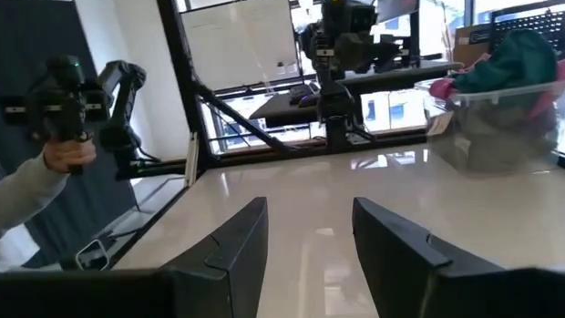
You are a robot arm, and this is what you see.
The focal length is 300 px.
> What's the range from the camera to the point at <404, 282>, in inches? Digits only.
2.7
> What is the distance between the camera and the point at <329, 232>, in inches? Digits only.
16.7
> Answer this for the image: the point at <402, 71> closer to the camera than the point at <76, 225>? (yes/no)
yes
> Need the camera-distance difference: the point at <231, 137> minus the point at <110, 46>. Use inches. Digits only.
-66.1
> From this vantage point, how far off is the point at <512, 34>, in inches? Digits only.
17.8
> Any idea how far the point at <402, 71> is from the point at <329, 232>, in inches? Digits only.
33.8
